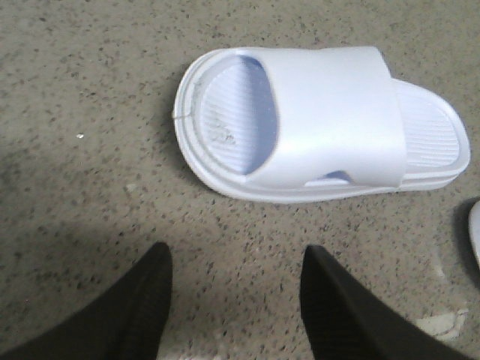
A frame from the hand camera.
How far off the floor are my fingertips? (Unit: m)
0.082
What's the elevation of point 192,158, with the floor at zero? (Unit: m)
0.026
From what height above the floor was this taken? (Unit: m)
0.189
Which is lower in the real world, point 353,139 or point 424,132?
point 424,132
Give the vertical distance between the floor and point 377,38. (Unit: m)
0.000
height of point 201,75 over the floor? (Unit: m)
0.030
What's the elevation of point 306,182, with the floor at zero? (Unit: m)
0.031
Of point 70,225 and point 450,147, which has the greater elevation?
point 450,147
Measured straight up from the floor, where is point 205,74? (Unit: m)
0.029
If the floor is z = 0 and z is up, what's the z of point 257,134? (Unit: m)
0.026
